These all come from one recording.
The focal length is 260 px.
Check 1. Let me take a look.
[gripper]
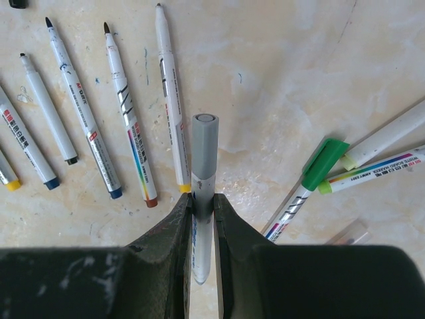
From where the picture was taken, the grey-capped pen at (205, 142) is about 120 millimetres away.
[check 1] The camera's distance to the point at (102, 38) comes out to 179 millimetres.
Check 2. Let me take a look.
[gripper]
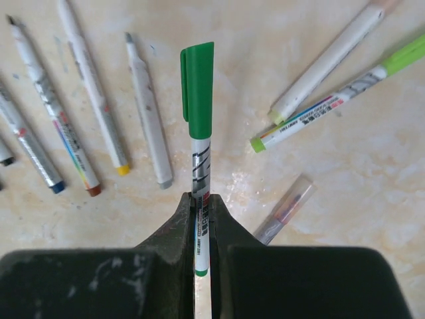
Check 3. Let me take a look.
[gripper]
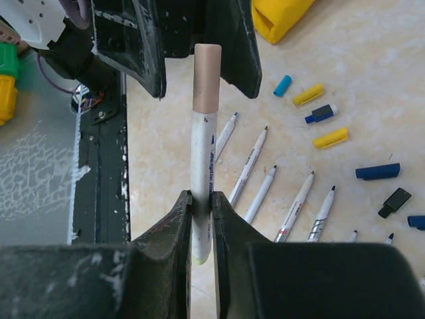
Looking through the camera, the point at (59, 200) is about 487 millimetres away.
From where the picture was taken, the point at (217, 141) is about 379 millimetres away.
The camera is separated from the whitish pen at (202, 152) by 130 millimetres.
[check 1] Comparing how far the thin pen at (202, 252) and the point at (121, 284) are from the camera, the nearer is the point at (121, 284).
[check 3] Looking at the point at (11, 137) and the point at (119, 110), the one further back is the point at (11, 137).
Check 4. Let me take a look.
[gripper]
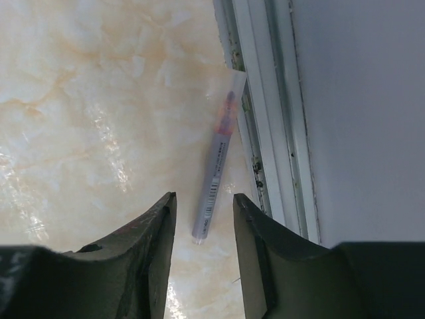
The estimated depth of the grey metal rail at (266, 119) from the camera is 178 millimetres.
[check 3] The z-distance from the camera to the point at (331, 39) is 369 millimetres.
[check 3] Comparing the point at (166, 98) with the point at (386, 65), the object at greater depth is the point at (166, 98).
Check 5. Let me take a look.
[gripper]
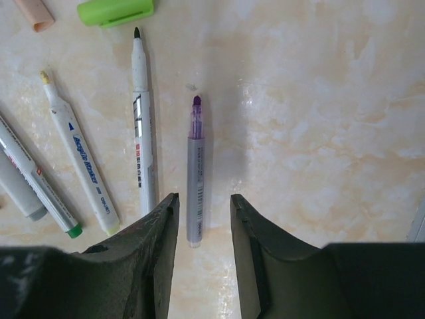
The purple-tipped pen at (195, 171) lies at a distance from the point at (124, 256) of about 110 millimetres.
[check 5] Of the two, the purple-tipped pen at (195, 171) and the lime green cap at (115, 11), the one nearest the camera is the lime green cap.
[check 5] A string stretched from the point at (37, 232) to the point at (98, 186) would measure 69 millimetres.
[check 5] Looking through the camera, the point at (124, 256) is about 61 millimetres away.
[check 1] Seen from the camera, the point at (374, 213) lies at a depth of 201 millimetres.
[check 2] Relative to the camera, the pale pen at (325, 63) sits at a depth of 171 millimetres.
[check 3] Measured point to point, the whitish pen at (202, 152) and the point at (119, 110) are 430 millimetres apart.
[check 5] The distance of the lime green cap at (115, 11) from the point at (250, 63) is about 80 millimetres.
